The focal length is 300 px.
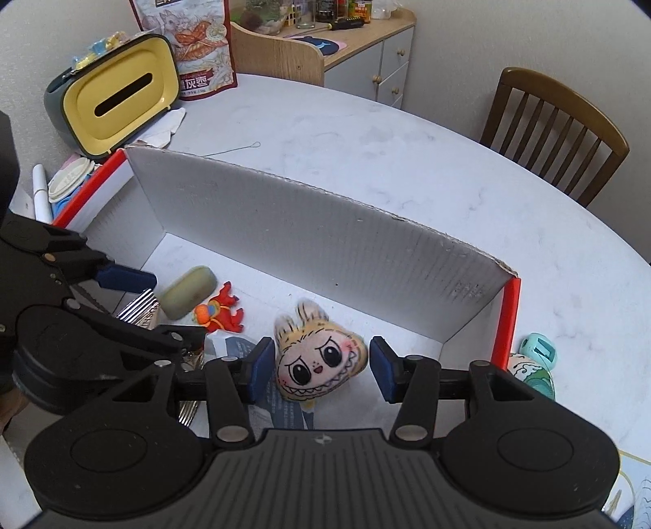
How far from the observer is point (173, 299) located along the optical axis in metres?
0.213

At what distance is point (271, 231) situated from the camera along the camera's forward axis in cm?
19.9

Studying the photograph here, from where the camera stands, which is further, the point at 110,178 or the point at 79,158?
the point at 79,158

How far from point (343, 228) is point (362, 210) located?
20 mm

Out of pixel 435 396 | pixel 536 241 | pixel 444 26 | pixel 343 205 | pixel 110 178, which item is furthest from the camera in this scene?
pixel 444 26

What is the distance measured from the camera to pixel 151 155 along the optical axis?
18.2cm

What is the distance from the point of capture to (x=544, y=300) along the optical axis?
241 mm

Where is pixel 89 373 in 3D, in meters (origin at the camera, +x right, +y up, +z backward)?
(-0.079, -0.035, -0.077)

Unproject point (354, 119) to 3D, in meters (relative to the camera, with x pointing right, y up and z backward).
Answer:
(0.043, 0.203, -0.373)

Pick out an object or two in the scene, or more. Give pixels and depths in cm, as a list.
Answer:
- printed white pouch (281,407): 14.4 cm
- green case (188,291): 21.9 cm
- plush toy (320,358): 13.4 cm

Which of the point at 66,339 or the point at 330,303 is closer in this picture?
the point at 66,339

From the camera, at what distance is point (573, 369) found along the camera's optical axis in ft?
0.667

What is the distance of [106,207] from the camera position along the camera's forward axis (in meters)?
0.188

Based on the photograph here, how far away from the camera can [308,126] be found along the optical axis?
36.4 centimetres

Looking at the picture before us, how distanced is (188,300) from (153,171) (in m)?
0.104

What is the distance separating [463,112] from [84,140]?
1067 millimetres

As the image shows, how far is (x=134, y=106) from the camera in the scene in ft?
1.071

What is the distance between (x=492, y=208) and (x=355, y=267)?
8.31 inches
